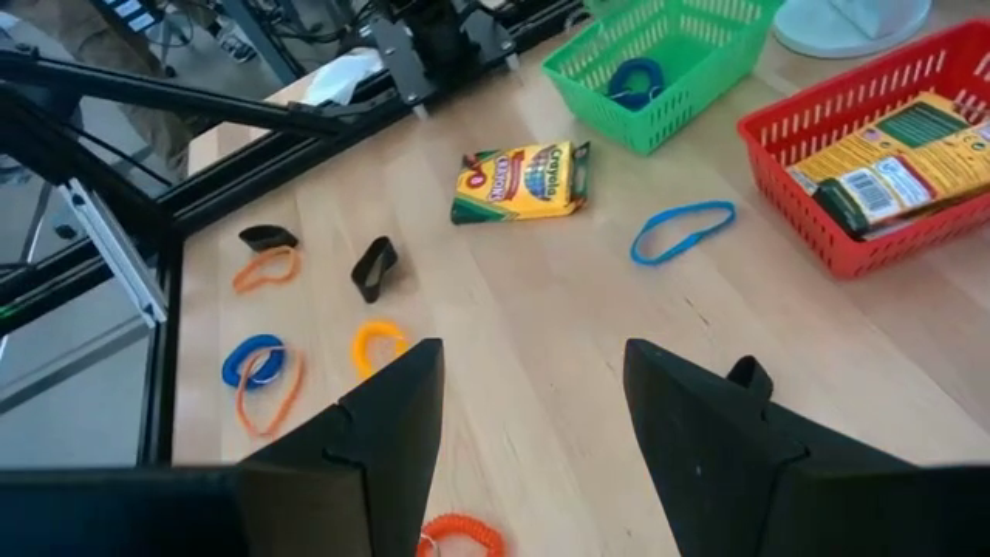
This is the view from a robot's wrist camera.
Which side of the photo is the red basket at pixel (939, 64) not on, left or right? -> left
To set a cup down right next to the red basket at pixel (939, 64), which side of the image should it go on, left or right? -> right
